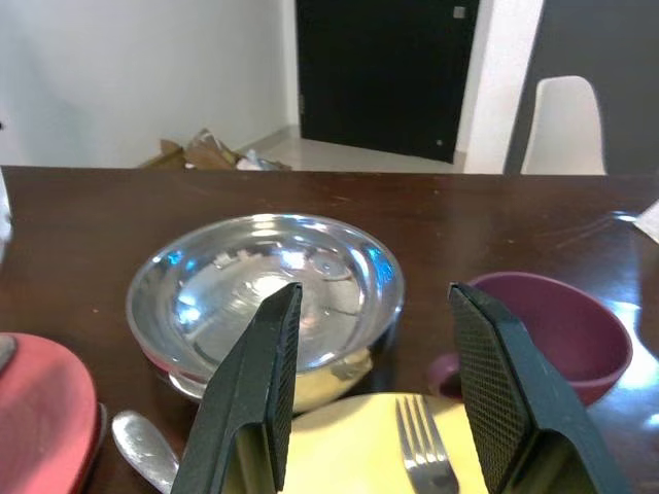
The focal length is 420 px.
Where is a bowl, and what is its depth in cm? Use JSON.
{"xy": [196, 295], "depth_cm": 29.0}
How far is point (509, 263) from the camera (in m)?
0.415
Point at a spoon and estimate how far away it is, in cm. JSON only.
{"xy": [142, 445], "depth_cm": 21.3}
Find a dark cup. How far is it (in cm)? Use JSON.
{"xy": [578, 333], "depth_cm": 27.5}
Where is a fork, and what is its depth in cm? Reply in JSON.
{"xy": [430, 473], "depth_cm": 22.4}
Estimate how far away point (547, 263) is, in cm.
41.6
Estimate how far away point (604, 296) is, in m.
0.370
